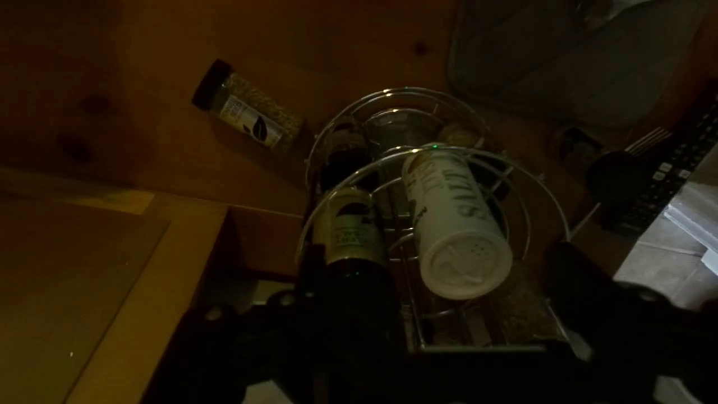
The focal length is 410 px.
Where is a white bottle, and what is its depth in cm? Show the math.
Position in the image: (454, 219)
Opposite edges: (414, 238), (488, 205)
Size in the image = sqrt((488 - 414)**2 + (238 - 205)**2) = 81 px
True size ~ 3.8 cm
Depth = focal length * true size / size in the image = 410 * 3.8 / 81 = 19.2 cm
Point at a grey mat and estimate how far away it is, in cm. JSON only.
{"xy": [567, 62], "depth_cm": 36.5}
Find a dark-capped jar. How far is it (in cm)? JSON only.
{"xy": [353, 235], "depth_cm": 21.0}
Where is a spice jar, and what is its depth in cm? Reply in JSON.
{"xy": [252, 112], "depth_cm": 34.3}
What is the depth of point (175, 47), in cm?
35.4
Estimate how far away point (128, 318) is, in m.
0.299
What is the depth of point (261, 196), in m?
0.431
